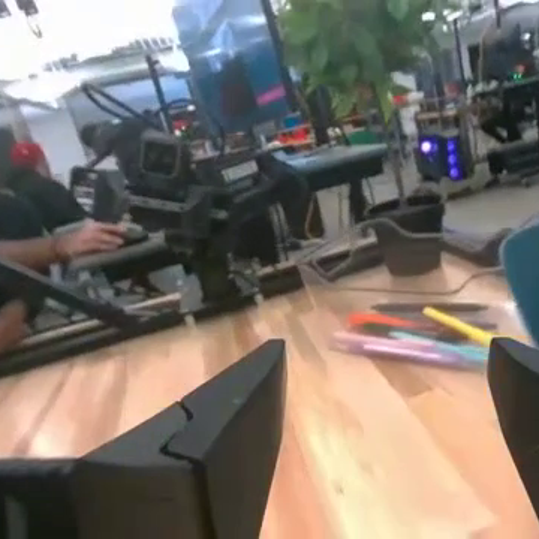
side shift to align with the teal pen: right by 11.6 centimetres
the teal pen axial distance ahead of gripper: 32.0 centimetres
